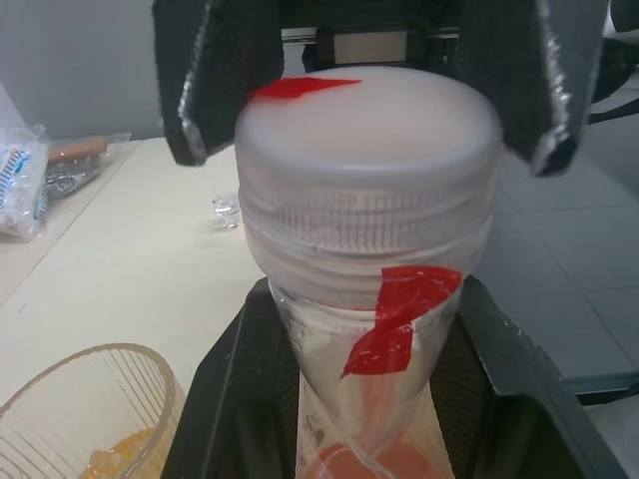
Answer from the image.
Query: Which has the larger distance to the camera, the point at (43, 180) or the point at (242, 317)?
Result: The point at (43, 180).
Query: Please tell me the depth of the point at (376, 44) as seen from the camera. Report lengths in centimeters.
Result: 10.2 cm.
Query: So how far away from us is the point at (121, 362) in this picture (centimeters)?
Result: 16.8 cm.
Query: 80 cm — is the point at (66, 233) closer than that to the camera? Yes or no?
Result: Yes.
Query: Depth reading at the point at (311, 322) (centimeters)?
Result: 6.0 cm.
